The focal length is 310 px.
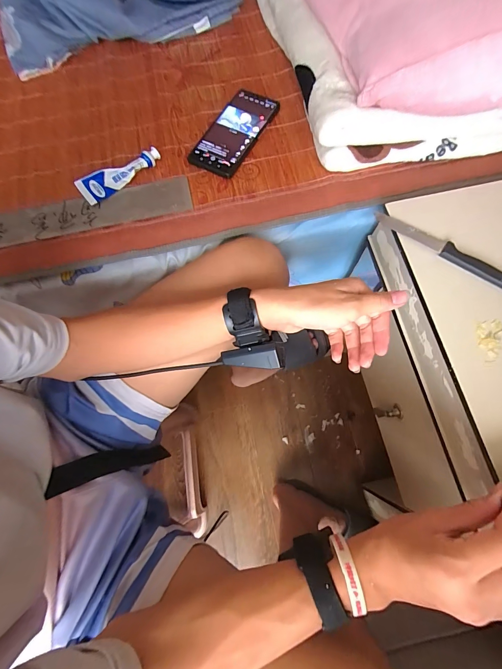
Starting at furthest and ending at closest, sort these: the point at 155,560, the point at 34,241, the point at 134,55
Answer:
the point at 134,55 > the point at 34,241 > the point at 155,560

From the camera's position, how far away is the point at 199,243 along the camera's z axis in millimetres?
435

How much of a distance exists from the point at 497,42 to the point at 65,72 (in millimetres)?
654

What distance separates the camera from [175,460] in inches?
33.19

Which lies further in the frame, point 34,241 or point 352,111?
point 34,241

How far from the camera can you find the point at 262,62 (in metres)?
0.550

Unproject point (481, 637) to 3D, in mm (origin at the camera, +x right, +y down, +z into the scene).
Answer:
(314, 413, 420)

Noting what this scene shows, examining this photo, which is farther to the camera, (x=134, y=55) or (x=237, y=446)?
(x=237, y=446)

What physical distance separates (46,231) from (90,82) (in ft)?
1.012

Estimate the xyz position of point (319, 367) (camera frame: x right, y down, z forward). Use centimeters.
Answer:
(19.5, 9.6, 88.4)

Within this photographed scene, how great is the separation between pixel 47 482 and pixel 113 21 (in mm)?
760

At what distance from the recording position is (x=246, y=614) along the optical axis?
0.905ft

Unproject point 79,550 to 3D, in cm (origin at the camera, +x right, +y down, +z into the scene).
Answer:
(-20.6, 26.0, 37.1)

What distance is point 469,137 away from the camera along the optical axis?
43.4 cm

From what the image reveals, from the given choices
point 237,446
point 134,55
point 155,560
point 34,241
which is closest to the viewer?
point 155,560

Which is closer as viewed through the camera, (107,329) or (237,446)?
(107,329)

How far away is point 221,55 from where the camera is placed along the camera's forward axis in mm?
557

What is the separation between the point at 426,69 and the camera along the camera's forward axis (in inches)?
13.12

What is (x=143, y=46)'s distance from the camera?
1.883ft

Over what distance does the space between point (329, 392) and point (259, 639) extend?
649 millimetres

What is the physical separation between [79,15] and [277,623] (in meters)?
0.931

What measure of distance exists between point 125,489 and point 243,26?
82.3 centimetres

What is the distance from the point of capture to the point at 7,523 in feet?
0.903
